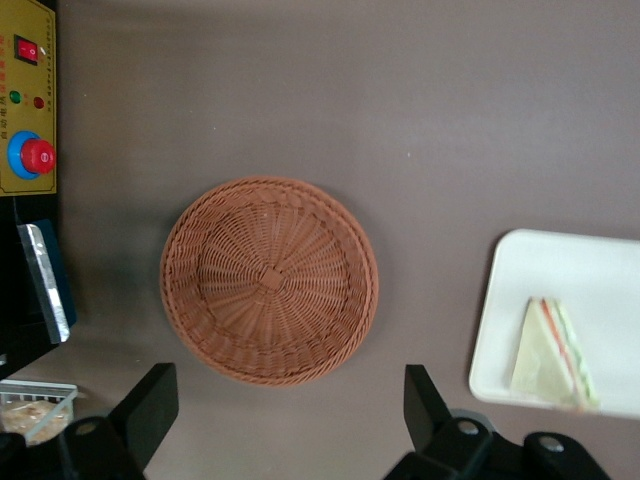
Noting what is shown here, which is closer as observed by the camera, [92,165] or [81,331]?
[92,165]

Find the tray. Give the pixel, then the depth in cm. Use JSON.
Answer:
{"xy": [585, 275], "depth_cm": 54.9}

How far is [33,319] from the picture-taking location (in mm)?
509

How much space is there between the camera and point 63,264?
0.575m

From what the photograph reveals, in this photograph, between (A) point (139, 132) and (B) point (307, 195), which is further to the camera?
(A) point (139, 132)

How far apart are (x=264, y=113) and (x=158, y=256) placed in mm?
258

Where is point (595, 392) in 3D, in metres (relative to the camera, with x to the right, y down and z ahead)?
(0.417, 0.225, 0.590)

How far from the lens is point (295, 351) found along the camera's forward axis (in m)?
0.569

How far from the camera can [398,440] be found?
62.0cm

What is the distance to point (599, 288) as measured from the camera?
55.3cm

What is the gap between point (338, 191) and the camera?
540 mm

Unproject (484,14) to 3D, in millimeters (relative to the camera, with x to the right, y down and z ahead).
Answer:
(206, -293, 490)

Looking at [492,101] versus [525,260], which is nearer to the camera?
[492,101]

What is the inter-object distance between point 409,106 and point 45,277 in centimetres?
50.6

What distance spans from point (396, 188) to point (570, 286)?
0.949 ft

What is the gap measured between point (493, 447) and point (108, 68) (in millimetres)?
609

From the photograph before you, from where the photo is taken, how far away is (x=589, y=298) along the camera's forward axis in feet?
1.825

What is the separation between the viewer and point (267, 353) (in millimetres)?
574
